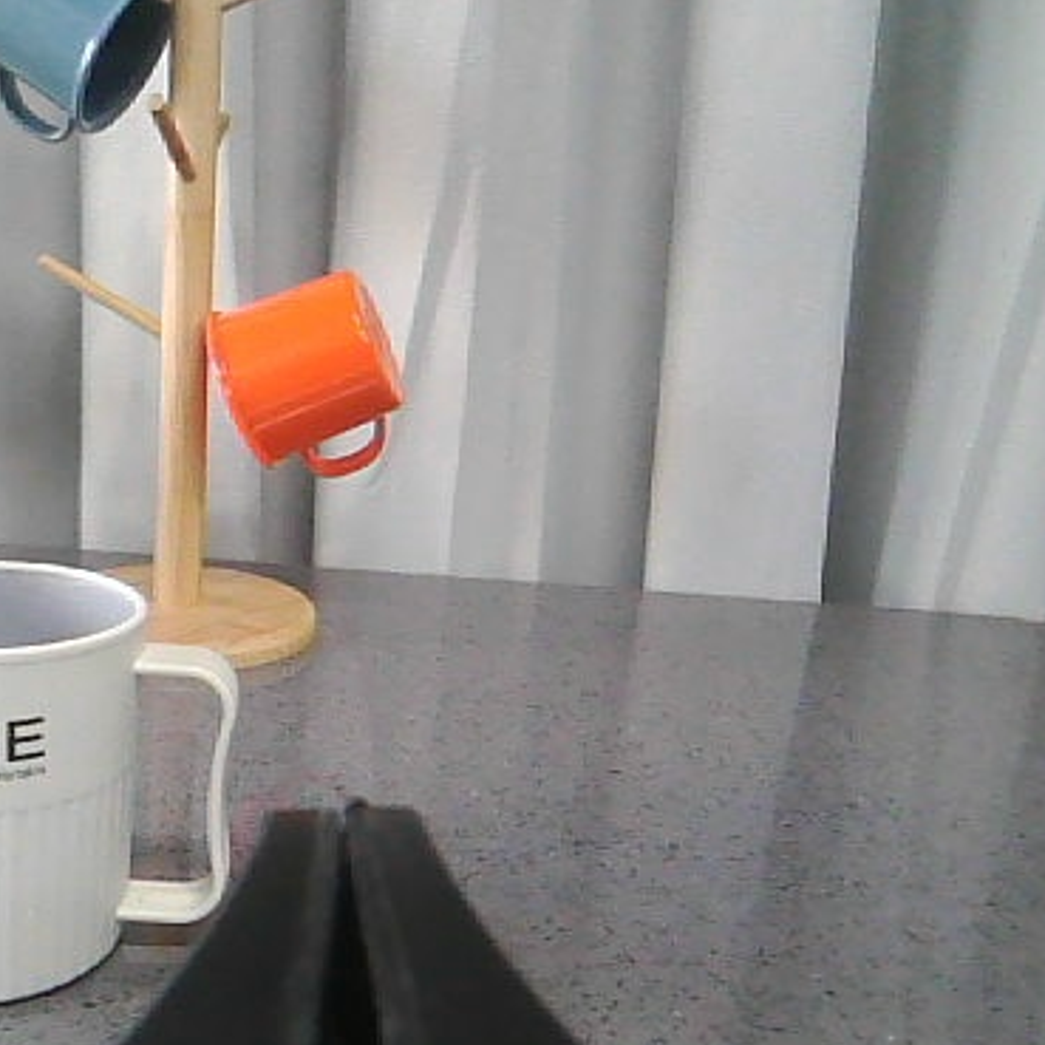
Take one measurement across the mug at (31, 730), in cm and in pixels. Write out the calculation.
True size ≈ 11.9 cm
Edges: (22, 563), (46, 992)
Apparent size = sqrt((46 - 22)^2 + (992 - 563)^2) = 430 px
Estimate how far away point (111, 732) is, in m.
0.352
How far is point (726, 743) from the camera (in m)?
0.562
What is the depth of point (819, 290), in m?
0.709
